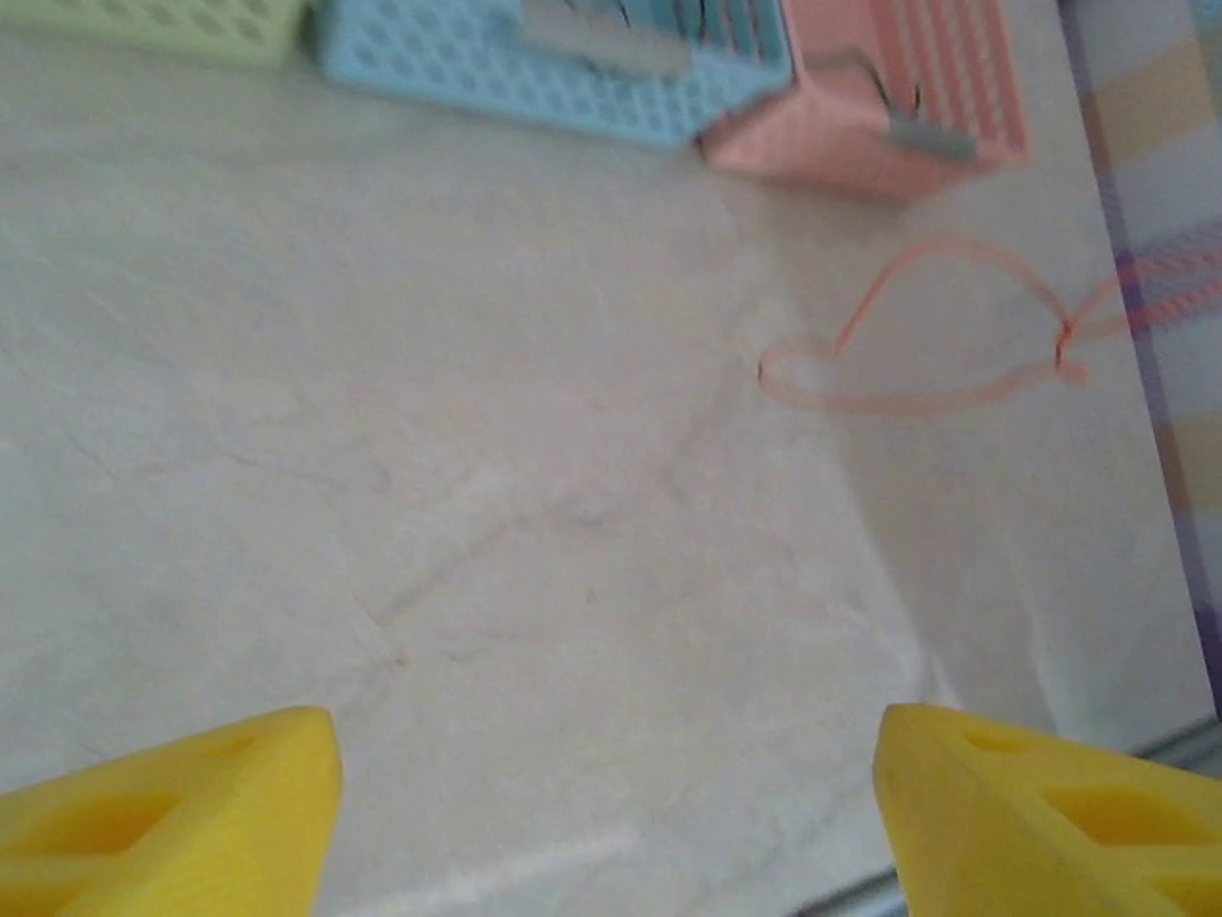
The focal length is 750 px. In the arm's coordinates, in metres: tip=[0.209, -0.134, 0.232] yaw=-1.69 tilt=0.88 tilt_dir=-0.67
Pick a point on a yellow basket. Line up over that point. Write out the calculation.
Yellow basket: pixel (252, 33)
Spot straight below the gripper: (288, 693)
Error right in the picture ≈ -0.041 m
Error up in the picture ≈ 0.242 m
Picture right, in the arm's axes = (cos(yaw), sin(yaw)) = (cos(-1.69), sin(-1.69)) = (-0.119, -0.993)
Picture up, in the arm's axes = (-sin(yaw), cos(yaw)) = (0.993, -0.119)
Move = error right · picture right + error up · picture up = -0.041 · (-0.119, -0.993) + 0.242 · (0.993, -0.119) = (0.245, 0.012) m
Target = tip + move = (0.209, -0.134) + (0.245, 0.012) = (0.454, -0.122) m
Length of the move = √(0.245² + 0.012²) = 0.245 m
Lined up before moving (within 0.02 m)? 0.245 ≥ 0.02, so no
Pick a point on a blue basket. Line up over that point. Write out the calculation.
Blue basket: pixel (455, 52)
Spot straight below the gripper: (288, 693)
Error right in the picture ≈ 0.032 m
Error up in the picture ≈ 0.250 m
Picture right, in the arm's axes = (cos(yaw), sin(yaw)) = (cos(-1.69), sin(-1.69)) = (-0.119, -0.993)
Picture up, in the arm's axes = (-sin(yaw), cos(yaw)) = (0.993, -0.119)
Move = error right · picture right + error up · picture up = 0.032 · (-0.119, -0.993) + 0.250 · (0.993, -0.119) = (0.244, -0.062) m
Target = tip + move = (0.209, -0.134) + (0.244, -0.062) = (0.453, -0.196) m
Length of the move = √(0.244² + (-0.062)²) = 0.252 m
Lined up before moving (within 0.02 m)? 0.252 ≥ 0.02, so no
